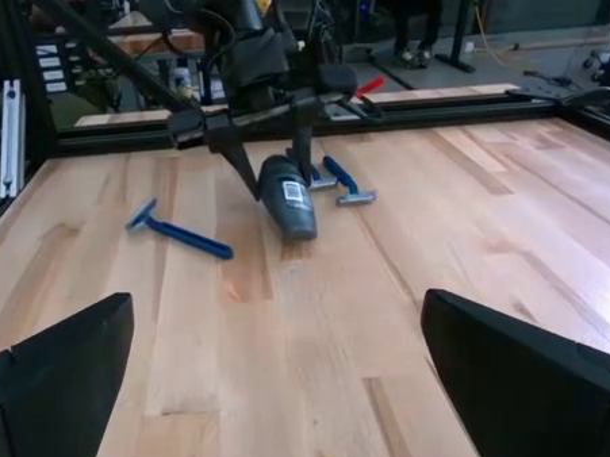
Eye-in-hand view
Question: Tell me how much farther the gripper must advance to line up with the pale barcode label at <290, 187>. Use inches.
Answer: 11.4

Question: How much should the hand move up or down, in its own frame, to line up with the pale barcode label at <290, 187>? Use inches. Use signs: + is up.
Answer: -1.5

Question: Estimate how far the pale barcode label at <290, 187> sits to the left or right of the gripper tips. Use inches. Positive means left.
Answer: -1.1

